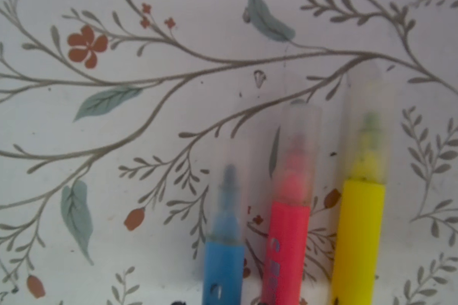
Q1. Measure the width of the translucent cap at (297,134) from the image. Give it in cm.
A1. 1.6 cm

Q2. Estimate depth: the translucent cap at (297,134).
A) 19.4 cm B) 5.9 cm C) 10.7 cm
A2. C) 10.7 cm

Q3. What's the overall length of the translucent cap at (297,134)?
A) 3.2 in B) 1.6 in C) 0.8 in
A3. B) 1.6 in

